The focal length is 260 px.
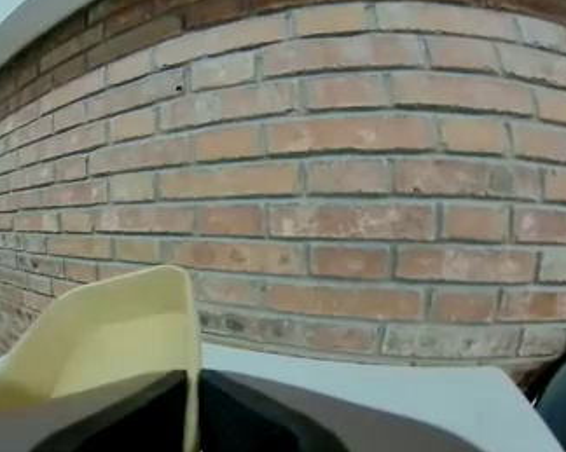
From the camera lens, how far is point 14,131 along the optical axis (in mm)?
439

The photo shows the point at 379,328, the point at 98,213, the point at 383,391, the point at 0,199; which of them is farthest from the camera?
the point at 0,199

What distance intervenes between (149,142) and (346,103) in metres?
0.313

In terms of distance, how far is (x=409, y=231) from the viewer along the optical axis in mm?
365

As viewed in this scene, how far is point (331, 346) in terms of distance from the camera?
1.290 feet

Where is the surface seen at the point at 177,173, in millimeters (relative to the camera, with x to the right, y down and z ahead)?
(-166, -87, 397)

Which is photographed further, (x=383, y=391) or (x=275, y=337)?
(x=275, y=337)

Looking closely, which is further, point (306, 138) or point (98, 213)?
point (98, 213)

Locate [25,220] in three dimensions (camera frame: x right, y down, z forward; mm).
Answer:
(-645, -23, 461)

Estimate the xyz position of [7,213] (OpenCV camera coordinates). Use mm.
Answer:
(-748, -48, 471)

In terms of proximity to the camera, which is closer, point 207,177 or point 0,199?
point 207,177

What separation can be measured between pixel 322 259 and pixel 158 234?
0.890 feet

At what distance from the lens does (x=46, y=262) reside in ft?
1.514

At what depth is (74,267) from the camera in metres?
0.449

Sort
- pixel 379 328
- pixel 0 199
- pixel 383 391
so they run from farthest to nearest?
1. pixel 0 199
2. pixel 379 328
3. pixel 383 391

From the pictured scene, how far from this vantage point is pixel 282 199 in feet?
1.262

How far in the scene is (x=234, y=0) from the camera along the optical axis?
13.87 inches

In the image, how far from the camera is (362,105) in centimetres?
35.6

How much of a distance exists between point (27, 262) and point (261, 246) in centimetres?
64.2

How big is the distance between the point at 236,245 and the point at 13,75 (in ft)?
2.595

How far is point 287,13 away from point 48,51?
22.25 inches

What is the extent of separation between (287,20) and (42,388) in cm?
50.7

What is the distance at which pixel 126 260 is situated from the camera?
1.400ft
